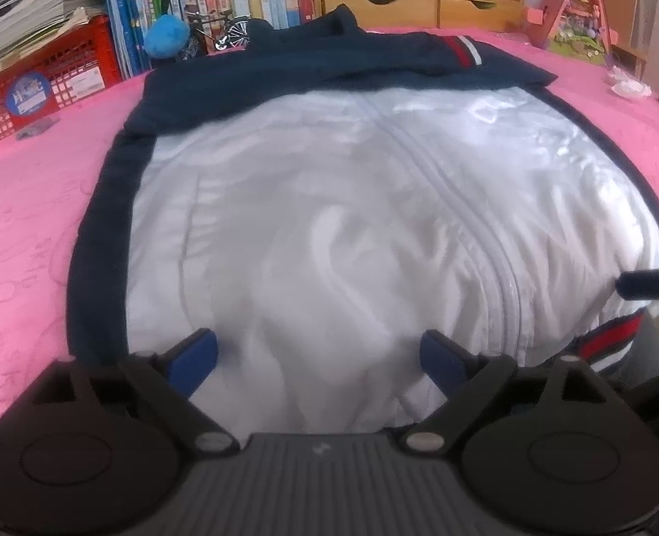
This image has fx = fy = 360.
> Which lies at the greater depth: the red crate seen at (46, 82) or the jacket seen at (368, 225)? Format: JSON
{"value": "red crate"}
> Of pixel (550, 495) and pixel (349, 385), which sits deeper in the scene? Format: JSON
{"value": "pixel (349, 385)"}
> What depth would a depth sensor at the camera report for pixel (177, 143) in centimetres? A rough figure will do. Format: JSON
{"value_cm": 27}
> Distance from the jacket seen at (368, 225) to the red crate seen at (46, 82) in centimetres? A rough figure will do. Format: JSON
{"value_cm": 63}
